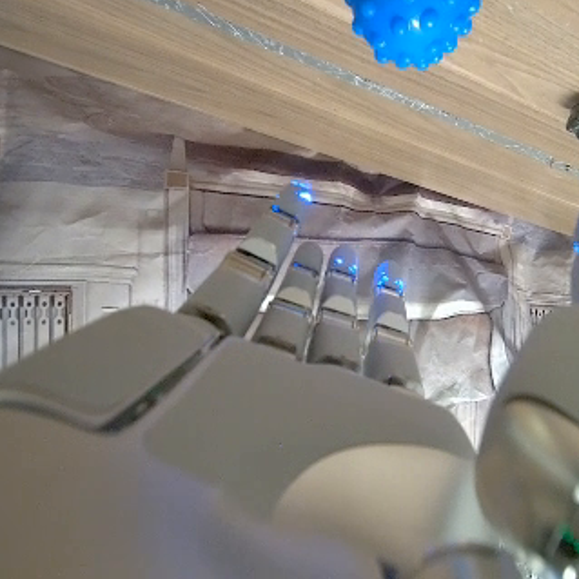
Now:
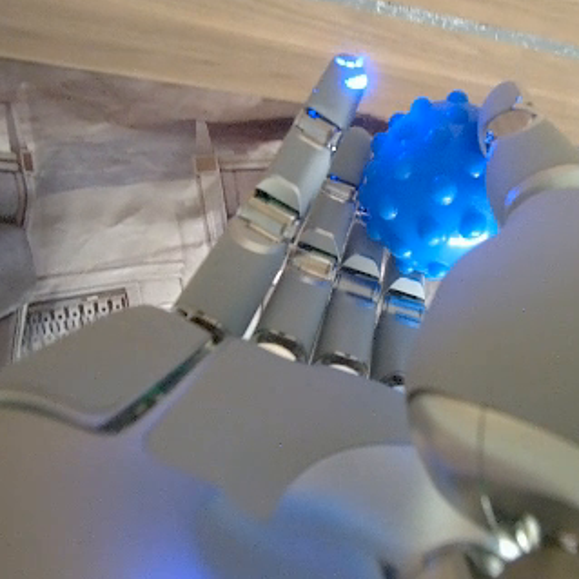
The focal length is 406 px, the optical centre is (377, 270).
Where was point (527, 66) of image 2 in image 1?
[483, 151]
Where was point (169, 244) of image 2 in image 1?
[125, 250]
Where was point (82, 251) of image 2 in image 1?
[33, 243]
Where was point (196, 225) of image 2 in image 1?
[156, 237]
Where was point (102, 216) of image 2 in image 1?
[61, 212]
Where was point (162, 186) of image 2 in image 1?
[129, 193]
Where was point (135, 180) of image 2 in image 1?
[102, 183]
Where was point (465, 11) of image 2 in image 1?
[431, 100]
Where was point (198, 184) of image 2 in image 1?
[166, 197]
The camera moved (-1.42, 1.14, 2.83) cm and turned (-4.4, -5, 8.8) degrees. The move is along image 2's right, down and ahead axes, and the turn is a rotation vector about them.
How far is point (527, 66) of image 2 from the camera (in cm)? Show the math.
In image 1: (483, 151)
Lens distortion: small, but non-square pixels can throw off triangulation
Depth by eye: about 41.2 cm
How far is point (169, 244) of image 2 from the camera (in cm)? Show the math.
In image 1: (125, 250)
Lens distortion: small
Without the rotation = (125, 250) rotated by (4.4, 5, -8.8) degrees = (168, 255)
Parallax in y = 255 - 244 = 11 px
Pixels from centre = 255 - 270 = -15 px
Depth = (focal length * move down - pixels from centre * move ahead) / parallax = (406 * 1.14 - (-15) * 2.83) / 11 = (462.84 - (-42.45)) / 11 = 505.29 / 11 = 45.9 cm
